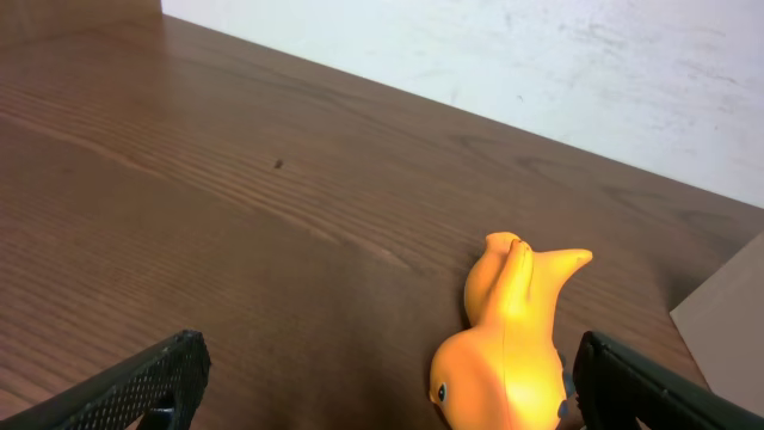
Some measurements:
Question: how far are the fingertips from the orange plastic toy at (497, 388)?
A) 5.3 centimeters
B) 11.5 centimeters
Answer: B

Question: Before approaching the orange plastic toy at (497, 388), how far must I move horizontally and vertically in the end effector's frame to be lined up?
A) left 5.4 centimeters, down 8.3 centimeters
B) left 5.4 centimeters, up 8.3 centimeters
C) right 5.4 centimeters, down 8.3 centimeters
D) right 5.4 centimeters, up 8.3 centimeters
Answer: C

